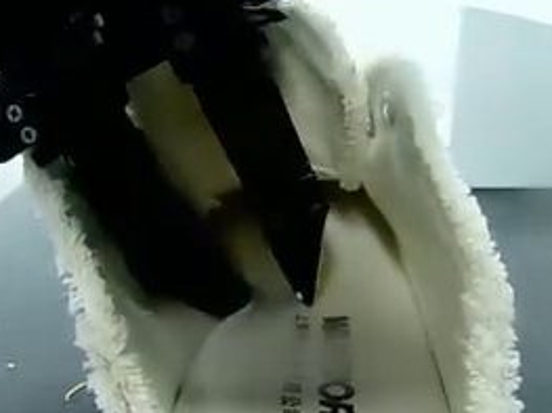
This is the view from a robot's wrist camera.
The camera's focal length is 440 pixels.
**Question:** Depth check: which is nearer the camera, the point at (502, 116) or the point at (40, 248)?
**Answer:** point at (40, 248)

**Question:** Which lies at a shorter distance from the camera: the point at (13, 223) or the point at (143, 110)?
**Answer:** point at (143, 110)

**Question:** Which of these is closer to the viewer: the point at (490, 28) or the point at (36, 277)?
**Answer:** point at (36, 277)

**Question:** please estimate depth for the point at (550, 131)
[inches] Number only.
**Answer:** 12.1

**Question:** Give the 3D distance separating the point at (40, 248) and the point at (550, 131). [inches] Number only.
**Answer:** 15.0

